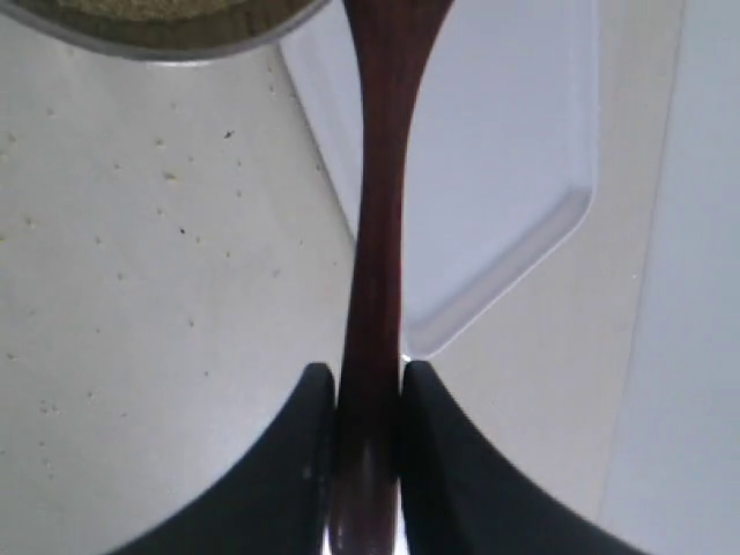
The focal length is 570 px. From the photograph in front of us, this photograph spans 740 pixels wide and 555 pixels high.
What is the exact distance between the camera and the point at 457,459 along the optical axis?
0.081m

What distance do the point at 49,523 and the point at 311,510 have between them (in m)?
0.252

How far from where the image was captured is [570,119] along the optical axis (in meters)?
0.379

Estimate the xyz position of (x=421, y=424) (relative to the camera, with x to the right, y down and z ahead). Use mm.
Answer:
(9, 27, 91)

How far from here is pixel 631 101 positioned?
420mm

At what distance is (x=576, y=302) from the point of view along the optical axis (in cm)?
51.5

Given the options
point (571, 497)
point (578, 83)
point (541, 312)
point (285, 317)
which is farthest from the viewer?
point (571, 497)

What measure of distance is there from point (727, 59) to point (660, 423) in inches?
18.17

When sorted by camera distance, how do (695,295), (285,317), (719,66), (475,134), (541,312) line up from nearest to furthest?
(285,317)
(475,134)
(719,66)
(541,312)
(695,295)

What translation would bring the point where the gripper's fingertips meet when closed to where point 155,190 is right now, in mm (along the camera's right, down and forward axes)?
(-83, -57, 105)

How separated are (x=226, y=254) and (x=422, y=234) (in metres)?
0.125

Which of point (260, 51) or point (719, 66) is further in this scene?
point (719, 66)

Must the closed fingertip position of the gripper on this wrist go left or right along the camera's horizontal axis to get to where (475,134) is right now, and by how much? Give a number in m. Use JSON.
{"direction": "right", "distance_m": 0.063}

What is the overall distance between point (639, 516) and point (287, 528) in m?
0.966

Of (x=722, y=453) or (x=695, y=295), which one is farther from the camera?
(x=722, y=453)

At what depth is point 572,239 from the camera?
1.502ft

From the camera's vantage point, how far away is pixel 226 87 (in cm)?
22.5

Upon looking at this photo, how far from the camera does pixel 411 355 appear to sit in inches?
14.64

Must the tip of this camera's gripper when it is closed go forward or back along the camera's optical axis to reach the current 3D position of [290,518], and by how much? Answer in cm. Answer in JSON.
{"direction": "back", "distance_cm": 5.5}

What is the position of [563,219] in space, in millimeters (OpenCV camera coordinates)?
(145, -26, 423)

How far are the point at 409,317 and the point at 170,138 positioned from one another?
7.77 inches

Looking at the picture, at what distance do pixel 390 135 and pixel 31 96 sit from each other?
142mm

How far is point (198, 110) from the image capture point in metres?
0.222

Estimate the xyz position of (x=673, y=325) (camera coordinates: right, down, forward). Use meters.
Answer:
(0.315, 0.073, 0.592)

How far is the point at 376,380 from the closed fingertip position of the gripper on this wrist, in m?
0.017

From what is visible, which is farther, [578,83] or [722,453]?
[722,453]

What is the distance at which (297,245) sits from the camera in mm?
282
